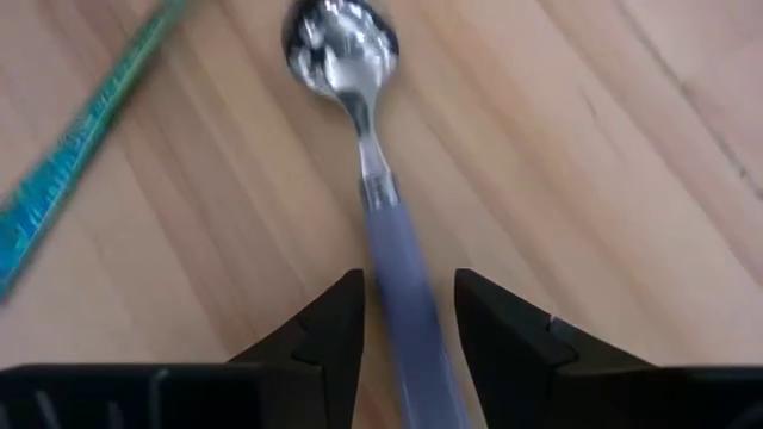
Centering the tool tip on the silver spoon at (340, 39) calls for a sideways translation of 21 mm left.
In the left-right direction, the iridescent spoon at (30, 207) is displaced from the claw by 112 mm left.
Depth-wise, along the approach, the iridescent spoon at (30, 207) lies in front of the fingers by 9 mm.
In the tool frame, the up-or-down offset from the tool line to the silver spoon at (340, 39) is 64 mm up.
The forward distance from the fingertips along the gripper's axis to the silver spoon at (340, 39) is 24 mm.
